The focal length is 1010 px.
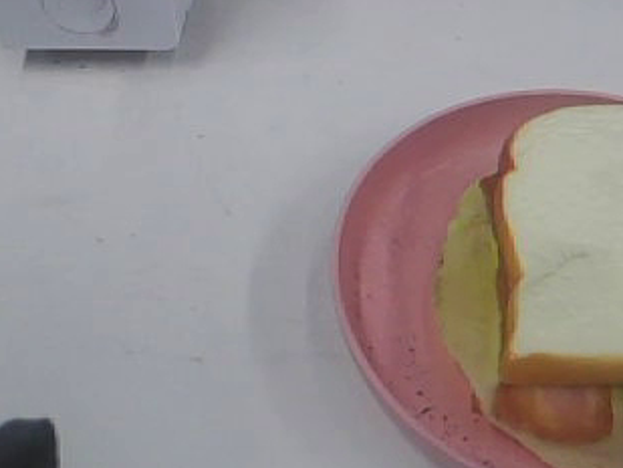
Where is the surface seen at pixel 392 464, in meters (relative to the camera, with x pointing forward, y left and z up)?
(0.391, -0.031, -0.090)

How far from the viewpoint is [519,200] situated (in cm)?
40.2

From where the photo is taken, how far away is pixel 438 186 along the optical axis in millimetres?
470

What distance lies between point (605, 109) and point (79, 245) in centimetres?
24.4

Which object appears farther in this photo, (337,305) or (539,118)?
(539,118)

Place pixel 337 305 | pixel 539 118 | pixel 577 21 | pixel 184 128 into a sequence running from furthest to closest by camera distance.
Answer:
pixel 577 21 → pixel 184 128 → pixel 539 118 → pixel 337 305

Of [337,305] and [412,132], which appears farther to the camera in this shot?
[412,132]

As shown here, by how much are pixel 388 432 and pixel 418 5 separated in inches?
10.68

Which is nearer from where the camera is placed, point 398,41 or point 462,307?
point 462,307

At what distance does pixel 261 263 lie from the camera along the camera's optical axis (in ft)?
1.497

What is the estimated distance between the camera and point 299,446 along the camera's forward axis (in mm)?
397

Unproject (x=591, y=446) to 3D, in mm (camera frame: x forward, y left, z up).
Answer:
(375, -105, -80)

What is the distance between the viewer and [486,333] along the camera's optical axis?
0.394m

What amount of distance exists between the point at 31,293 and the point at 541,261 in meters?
0.223

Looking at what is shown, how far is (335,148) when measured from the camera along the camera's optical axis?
0.500 metres

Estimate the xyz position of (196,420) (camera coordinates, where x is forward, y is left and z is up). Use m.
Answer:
(0.407, 0.046, -0.075)

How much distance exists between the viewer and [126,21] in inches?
20.12

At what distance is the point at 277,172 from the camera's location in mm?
491

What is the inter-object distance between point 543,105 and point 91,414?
0.249 metres

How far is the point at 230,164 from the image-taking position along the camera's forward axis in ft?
1.625

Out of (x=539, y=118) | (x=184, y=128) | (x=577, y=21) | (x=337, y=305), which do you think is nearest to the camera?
(x=337, y=305)

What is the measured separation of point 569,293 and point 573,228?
0.101 ft

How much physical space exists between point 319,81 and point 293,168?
64 millimetres
